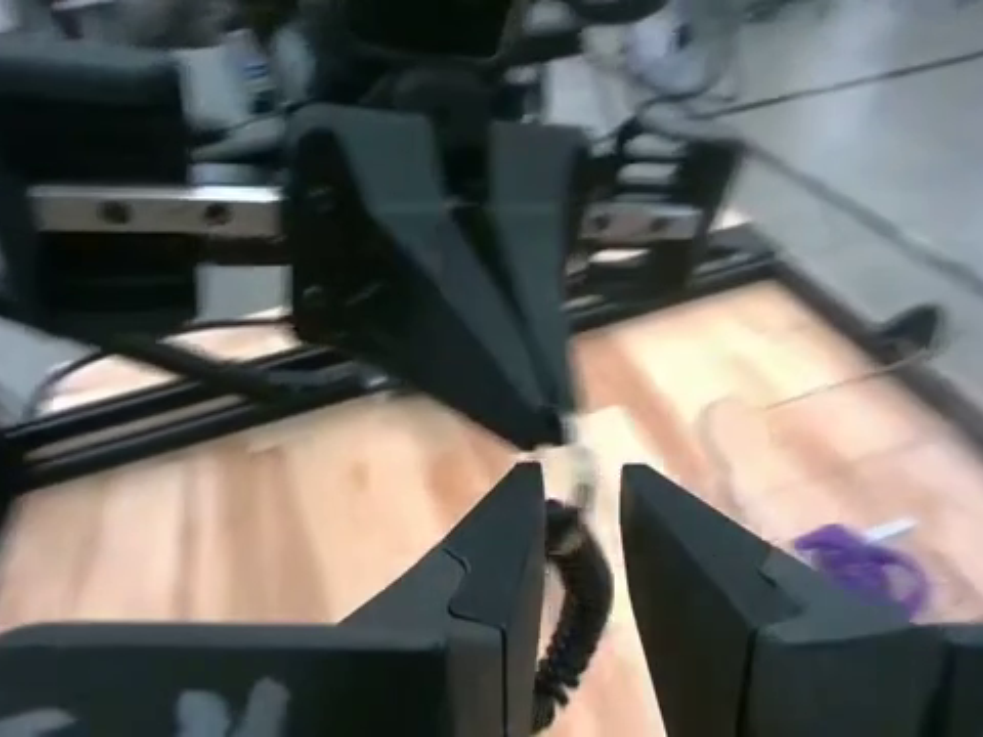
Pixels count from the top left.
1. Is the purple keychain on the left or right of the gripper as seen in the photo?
right
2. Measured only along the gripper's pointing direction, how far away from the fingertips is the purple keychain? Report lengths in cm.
24.8
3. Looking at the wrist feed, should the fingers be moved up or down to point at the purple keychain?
down
